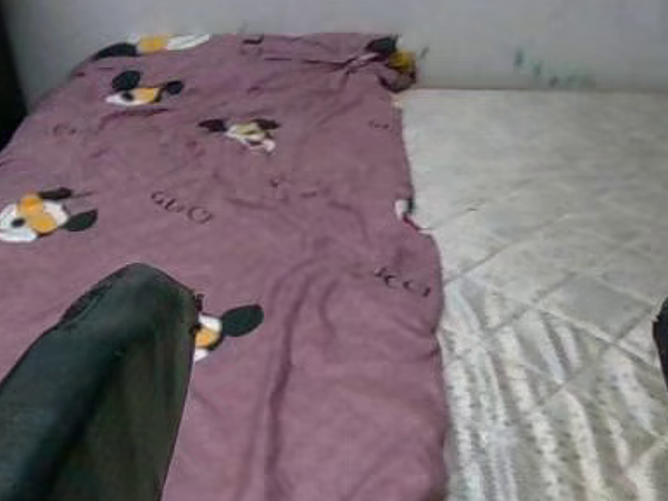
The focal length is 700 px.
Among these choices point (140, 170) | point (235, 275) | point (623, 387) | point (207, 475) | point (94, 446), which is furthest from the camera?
point (140, 170)

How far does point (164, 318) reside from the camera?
87 mm

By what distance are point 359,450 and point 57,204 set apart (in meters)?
0.57

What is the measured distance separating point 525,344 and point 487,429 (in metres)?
0.13

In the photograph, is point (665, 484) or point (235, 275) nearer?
point (665, 484)

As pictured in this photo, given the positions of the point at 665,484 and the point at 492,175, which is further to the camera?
the point at 492,175

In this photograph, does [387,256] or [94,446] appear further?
[387,256]

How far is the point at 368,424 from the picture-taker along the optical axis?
1.884 feet

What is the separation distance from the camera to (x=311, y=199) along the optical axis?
3.022ft

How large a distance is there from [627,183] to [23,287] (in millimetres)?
802

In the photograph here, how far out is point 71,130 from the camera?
43.09 inches

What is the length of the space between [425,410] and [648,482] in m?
0.19

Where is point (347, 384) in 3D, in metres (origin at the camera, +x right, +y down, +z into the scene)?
(0.013, 0.119, 0.622)

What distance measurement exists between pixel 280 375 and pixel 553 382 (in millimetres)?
254

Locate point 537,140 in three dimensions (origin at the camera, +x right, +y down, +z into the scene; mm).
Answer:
(333, -178, 1140)

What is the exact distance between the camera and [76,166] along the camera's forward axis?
1.00 metres

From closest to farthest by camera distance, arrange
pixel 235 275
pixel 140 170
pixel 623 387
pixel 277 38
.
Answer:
pixel 623 387 < pixel 235 275 < pixel 140 170 < pixel 277 38

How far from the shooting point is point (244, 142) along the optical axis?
3.465 feet

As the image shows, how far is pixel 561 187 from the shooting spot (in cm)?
99.0

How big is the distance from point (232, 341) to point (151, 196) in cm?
32.4

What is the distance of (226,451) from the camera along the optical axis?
0.56m

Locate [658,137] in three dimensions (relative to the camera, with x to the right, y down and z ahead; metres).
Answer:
(0.541, -0.188, 1.152)

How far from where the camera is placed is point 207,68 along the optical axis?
1248 mm
